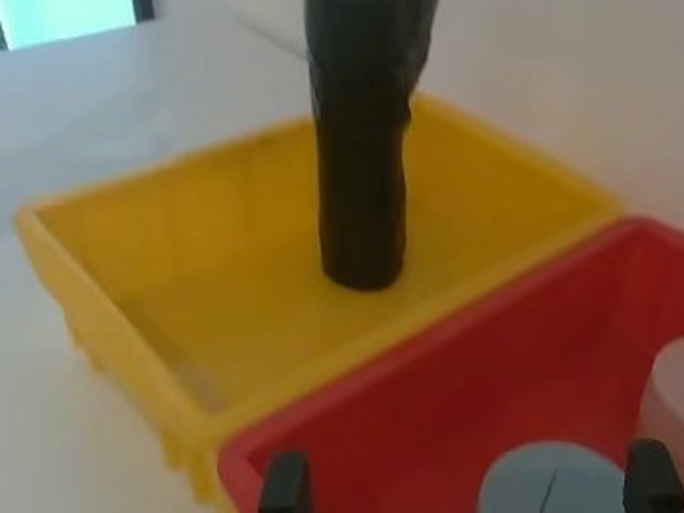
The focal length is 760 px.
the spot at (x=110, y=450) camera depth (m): 0.361
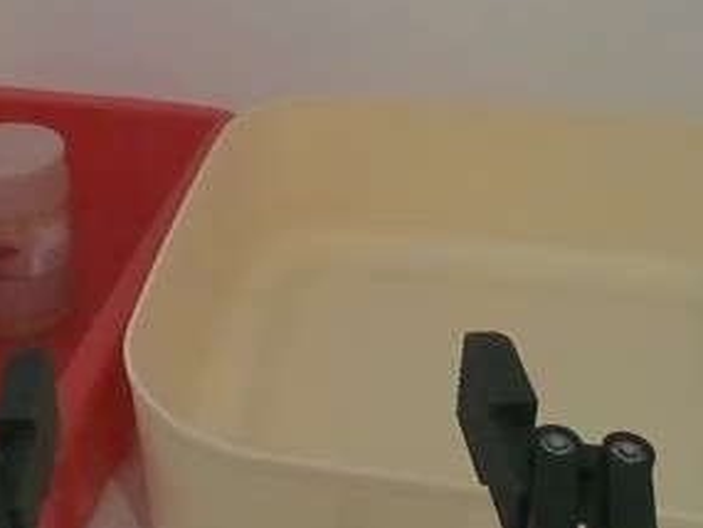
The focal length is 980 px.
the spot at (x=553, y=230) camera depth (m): 0.445
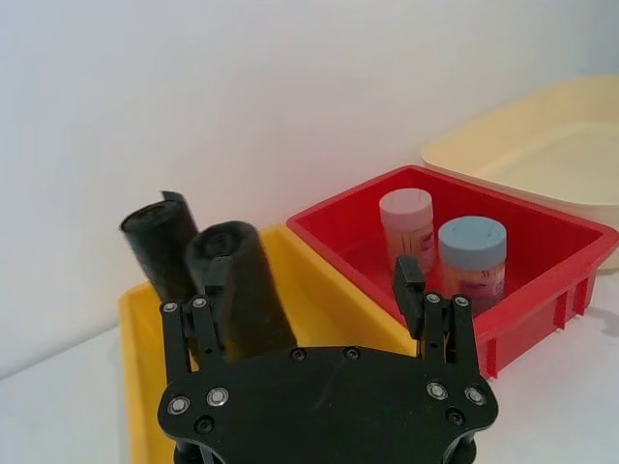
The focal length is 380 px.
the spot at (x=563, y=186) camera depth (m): 0.498
